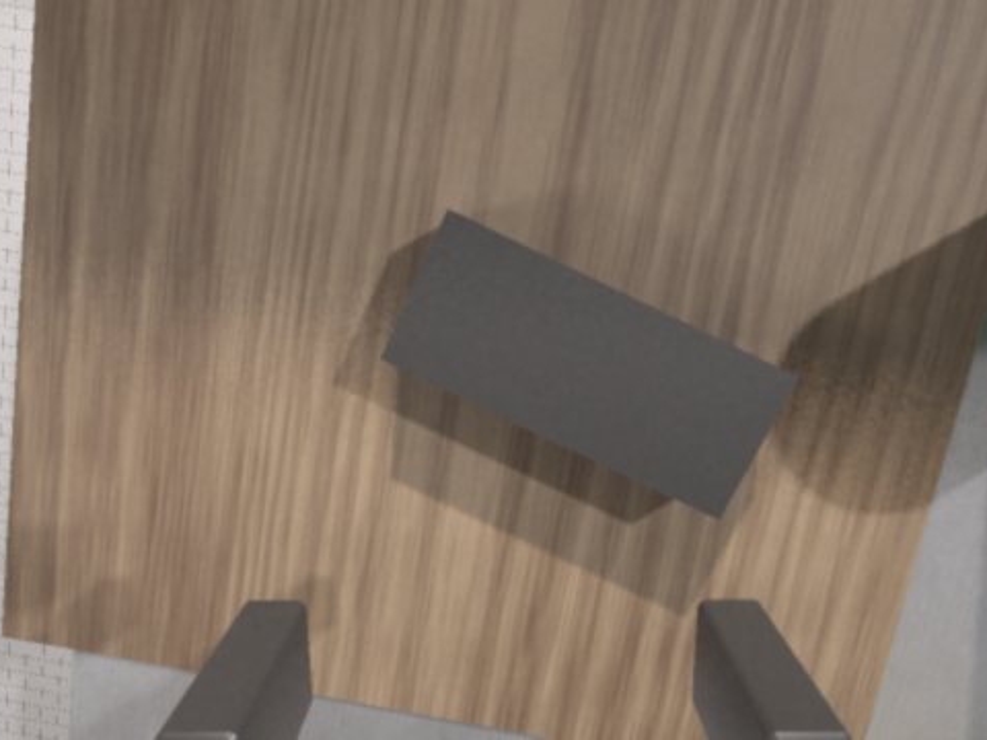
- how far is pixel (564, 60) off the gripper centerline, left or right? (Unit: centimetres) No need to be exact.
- 2 cm right
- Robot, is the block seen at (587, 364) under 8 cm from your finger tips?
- no
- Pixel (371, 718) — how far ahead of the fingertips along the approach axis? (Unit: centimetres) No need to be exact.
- 13 cm
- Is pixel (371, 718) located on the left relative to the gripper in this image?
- yes
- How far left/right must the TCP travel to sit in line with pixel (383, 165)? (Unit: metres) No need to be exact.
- 0.04 m left
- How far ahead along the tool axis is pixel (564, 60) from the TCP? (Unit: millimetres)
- 141 mm
